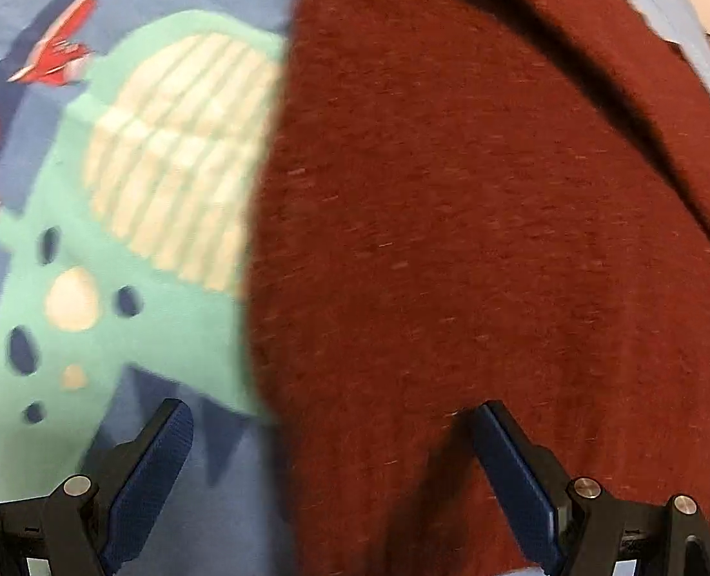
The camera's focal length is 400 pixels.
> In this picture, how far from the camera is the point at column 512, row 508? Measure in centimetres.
~8.0 centimetres
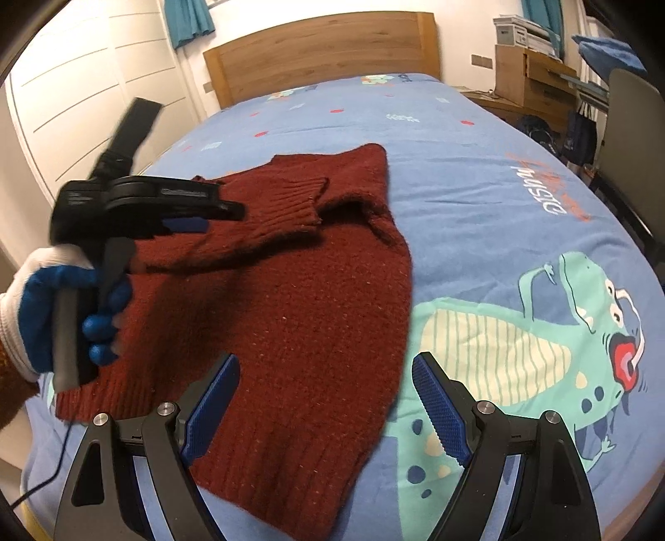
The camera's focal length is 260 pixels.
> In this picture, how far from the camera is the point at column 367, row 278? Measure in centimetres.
~20.4 centimetres
